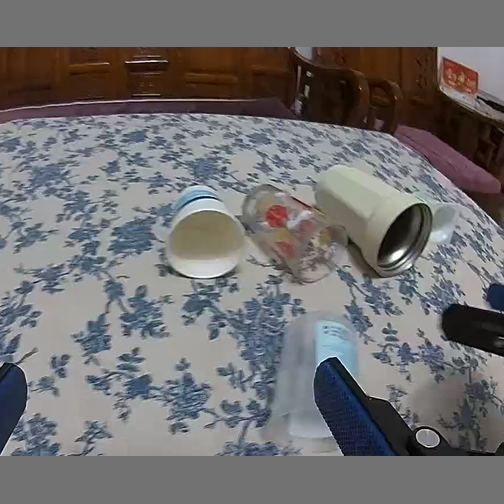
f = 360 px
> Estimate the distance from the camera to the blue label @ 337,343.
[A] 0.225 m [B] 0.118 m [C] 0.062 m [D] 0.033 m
A
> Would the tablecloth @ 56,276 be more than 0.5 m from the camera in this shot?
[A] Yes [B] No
B
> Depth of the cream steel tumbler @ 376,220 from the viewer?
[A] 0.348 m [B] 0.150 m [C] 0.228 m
A
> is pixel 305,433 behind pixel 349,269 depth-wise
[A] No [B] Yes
A
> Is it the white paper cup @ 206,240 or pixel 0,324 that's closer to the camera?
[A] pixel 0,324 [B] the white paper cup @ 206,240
A
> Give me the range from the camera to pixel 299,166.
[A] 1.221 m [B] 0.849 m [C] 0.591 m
C
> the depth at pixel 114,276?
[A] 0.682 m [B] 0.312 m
B
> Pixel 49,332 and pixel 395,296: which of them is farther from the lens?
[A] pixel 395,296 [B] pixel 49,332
A
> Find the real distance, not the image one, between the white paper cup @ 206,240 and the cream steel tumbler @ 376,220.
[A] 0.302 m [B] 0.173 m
B
